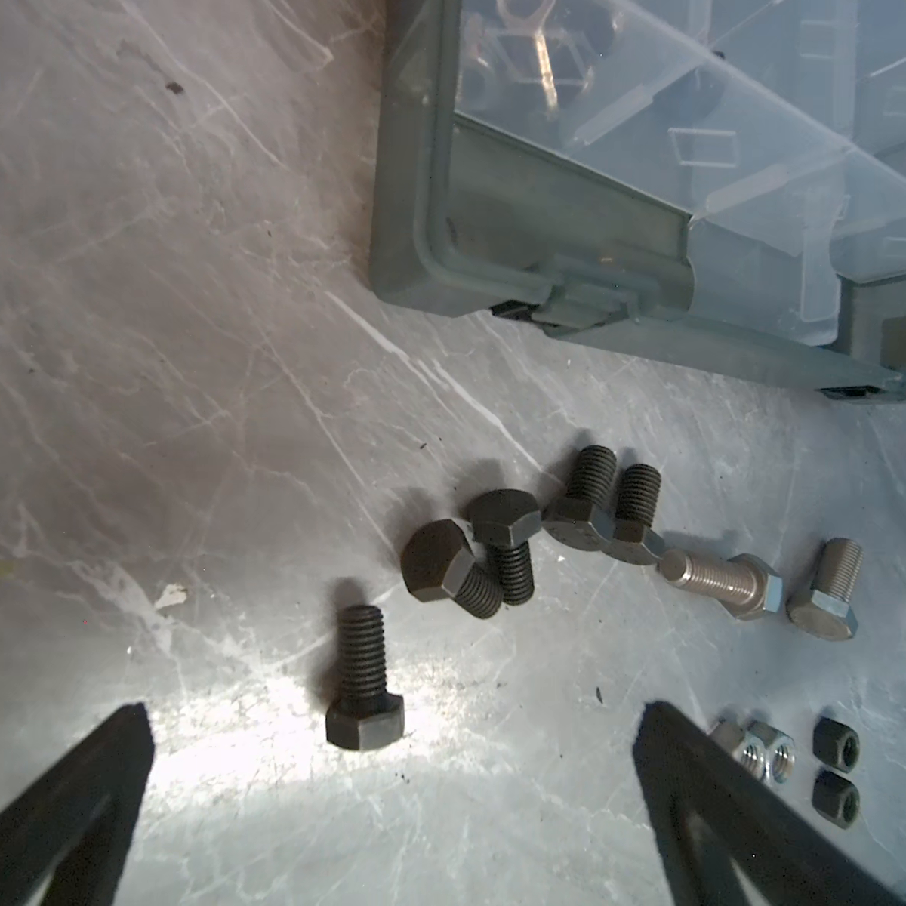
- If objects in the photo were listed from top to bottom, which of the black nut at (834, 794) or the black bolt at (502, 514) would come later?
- the black nut
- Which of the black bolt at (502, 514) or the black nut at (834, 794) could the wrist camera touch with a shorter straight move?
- the black bolt
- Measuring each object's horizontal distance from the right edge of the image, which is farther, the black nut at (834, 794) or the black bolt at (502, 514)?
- the black bolt
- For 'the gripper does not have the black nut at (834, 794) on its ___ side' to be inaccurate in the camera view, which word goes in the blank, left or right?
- right
